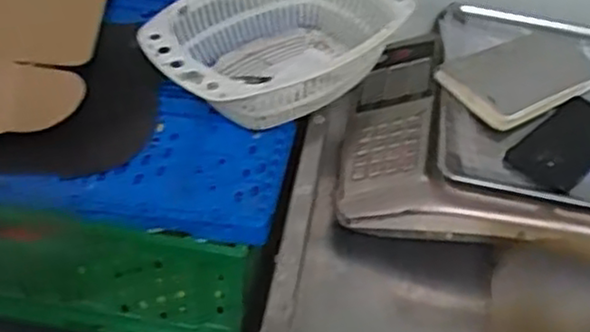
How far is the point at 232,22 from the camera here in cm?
89.3

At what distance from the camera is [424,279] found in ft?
2.513

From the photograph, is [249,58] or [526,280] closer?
[526,280]

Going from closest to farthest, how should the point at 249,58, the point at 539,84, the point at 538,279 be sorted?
1. the point at 538,279
2. the point at 539,84
3. the point at 249,58

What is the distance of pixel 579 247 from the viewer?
0.707 metres

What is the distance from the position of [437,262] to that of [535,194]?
13.5 centimetres

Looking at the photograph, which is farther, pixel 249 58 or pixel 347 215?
pixel 249 58

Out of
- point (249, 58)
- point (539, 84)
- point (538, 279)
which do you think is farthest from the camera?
point (249, 58)

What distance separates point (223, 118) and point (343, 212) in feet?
0.599

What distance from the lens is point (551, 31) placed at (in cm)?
86.3

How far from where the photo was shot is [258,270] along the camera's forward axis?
2.497 feet

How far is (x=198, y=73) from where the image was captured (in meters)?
0.732

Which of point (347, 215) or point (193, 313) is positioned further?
point (193, 313)

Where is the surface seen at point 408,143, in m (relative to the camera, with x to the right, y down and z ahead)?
(0.125, -0.025, 0.783)

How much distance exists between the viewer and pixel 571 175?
2.359ft

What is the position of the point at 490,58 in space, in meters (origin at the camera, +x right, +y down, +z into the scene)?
(0.223, -0.123, 0.817)

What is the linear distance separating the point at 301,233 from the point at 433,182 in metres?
0.144

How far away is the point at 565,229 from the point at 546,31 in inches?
10.93

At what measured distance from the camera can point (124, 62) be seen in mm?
918

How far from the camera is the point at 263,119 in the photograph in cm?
79.7

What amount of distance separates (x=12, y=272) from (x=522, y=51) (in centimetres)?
64.4

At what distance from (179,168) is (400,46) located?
343 millimetres

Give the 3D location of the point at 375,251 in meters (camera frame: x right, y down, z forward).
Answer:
(0.087, 0.093, 0.775)
